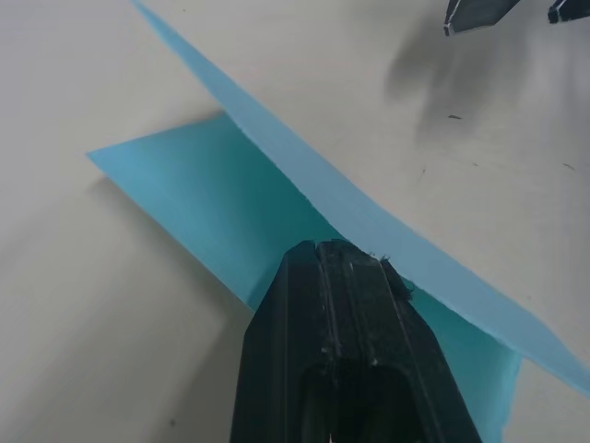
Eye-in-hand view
distance camera to the surface at (210, 329) ... 10.1 cm.
viewer distance to the surface at (341, 249) ... 7.7 cm.
depth at the surface at (337, 287) ... 6.6 cm.
the surface at (402, 122) z-depth ... 16.6 cm.
sensor-to-surface at (358, 303) distance ... 6.3 cm.
the surface at (146, 280) observed depth ... 10.7 cm.
